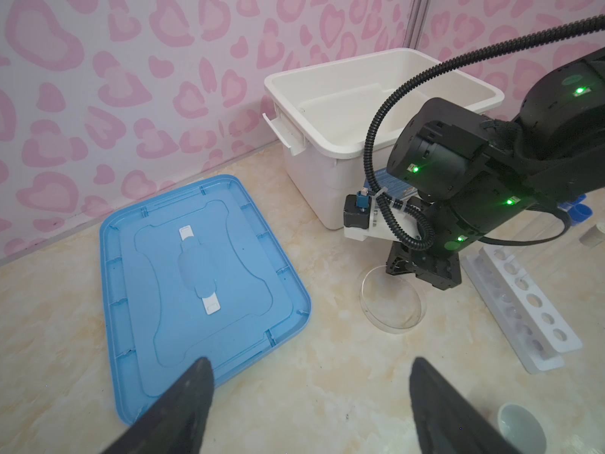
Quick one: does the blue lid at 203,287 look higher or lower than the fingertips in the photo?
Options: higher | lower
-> higher
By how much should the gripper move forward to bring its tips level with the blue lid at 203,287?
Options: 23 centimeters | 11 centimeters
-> 23 centimeters
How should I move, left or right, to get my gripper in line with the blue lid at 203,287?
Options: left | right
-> left
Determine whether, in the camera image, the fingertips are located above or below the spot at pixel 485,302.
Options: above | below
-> below
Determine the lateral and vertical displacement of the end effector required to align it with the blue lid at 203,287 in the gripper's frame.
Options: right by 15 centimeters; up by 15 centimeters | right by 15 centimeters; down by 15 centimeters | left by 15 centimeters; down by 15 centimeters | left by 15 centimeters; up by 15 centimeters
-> left by 15 centimeters; down by 15 centimeters
